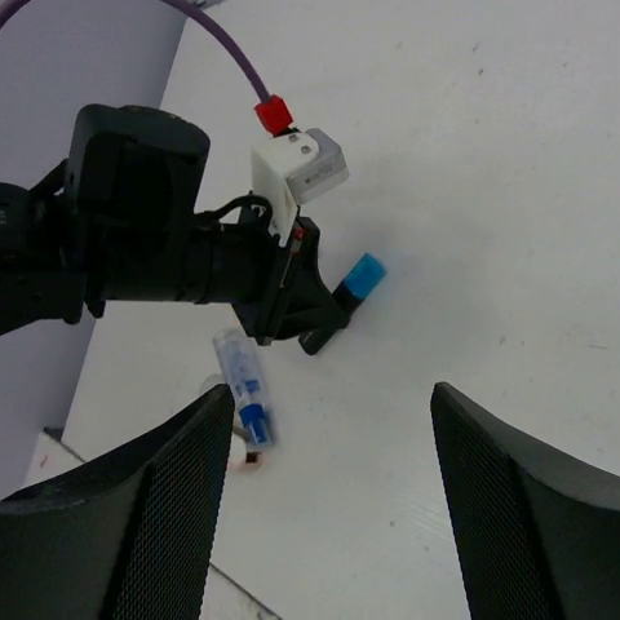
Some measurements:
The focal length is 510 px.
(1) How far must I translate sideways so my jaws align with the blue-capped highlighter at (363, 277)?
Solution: 2.2 centimeters right
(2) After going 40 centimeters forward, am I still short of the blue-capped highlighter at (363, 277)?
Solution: no
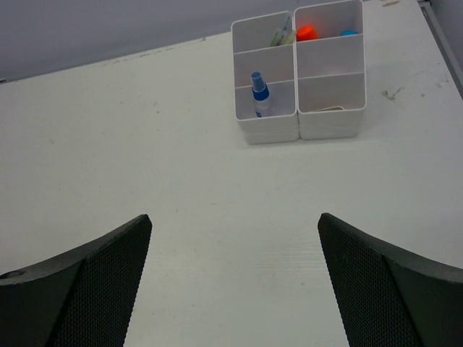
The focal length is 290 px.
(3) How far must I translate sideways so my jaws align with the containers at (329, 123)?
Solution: 13.9 centimeters right
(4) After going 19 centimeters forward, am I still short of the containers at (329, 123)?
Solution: yes
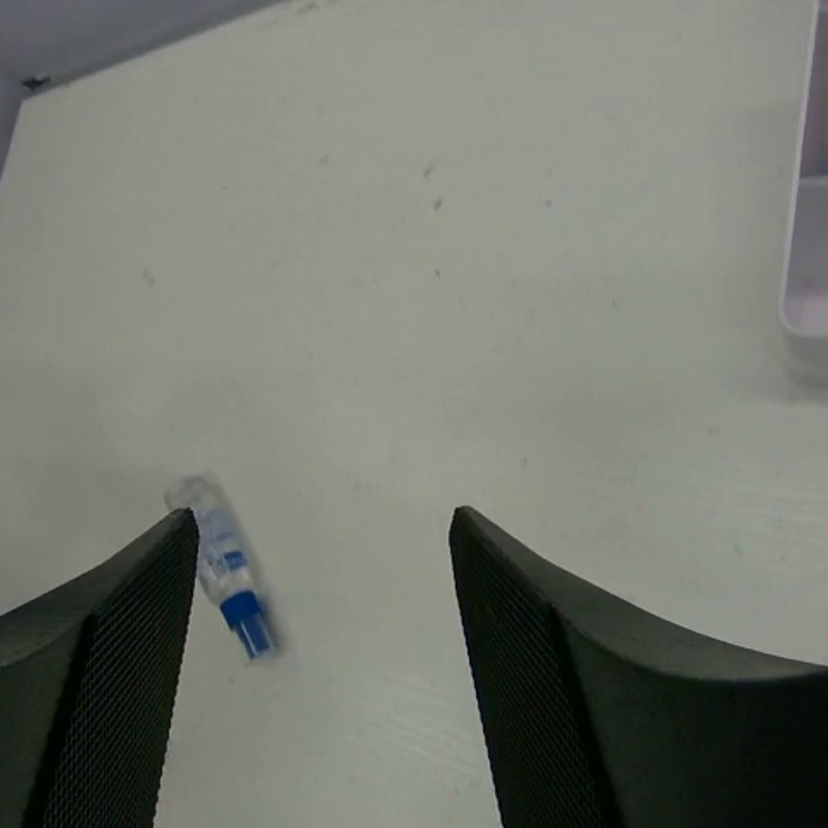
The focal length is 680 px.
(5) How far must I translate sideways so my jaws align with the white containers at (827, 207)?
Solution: 17.3 centimeters right
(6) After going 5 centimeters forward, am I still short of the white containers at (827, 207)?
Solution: yes
